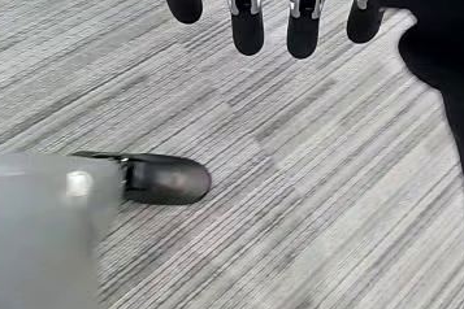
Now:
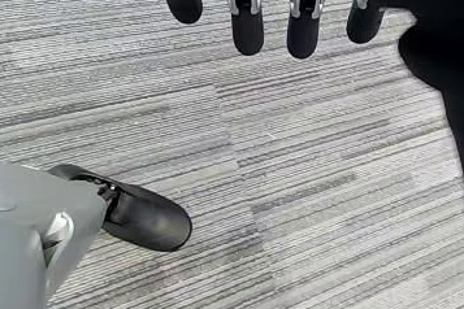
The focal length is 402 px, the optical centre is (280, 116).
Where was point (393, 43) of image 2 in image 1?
out of view
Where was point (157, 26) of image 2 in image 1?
[110, 8]
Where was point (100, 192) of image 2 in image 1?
[115, 163]
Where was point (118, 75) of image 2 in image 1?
[92, 64]
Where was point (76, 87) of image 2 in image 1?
[57, 86]
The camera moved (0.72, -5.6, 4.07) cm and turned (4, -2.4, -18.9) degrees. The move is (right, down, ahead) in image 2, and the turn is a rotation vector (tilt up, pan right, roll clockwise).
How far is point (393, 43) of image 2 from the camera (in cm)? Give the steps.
Match in image 1: out of view, so can't triangulate
Depth ≈ 64.4 cm
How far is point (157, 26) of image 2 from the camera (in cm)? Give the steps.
Match in image 1: (110, 8)
Lens distortion: small
Corrected for the turn = (110, 8) rotated by (-4, 2.4, 18.9) degrees = (170, -6)
Disparity in y = -6 − 26 = -32 px
Pixels from centre = -6 − 116 = -122 px
Depth = (focal length × move down − pixels from centre × move ahead) / disparity = (402 × (-5.6) − (-122) × 4.07) / (-32) = (-2251.2 − (-496.54)) / (-32) = -1754.66 / (-32) = 54.8 cm
